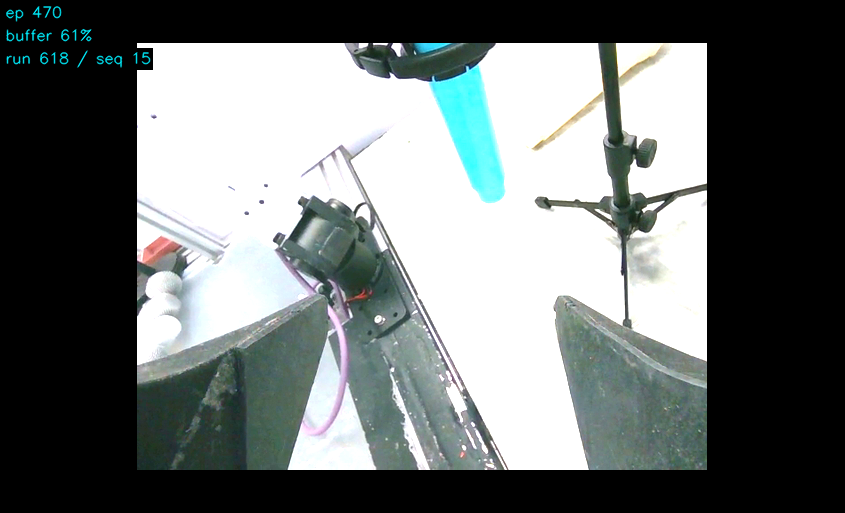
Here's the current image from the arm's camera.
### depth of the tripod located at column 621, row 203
That's 0.337 metres.

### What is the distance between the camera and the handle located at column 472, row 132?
0.259 metres, roughly.

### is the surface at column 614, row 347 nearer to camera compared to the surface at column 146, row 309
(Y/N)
Y.

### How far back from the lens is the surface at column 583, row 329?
Depth: 0.111 metres.

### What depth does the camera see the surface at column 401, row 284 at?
The camera is 0.512 metres from the surface at column 401, row 284.

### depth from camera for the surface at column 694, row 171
Somewhere near 0.394 metres.

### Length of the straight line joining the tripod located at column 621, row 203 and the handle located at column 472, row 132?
Somewhere around 0.170 metres.

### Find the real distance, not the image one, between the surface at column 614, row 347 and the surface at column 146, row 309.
Estimated: 0.787 metres.

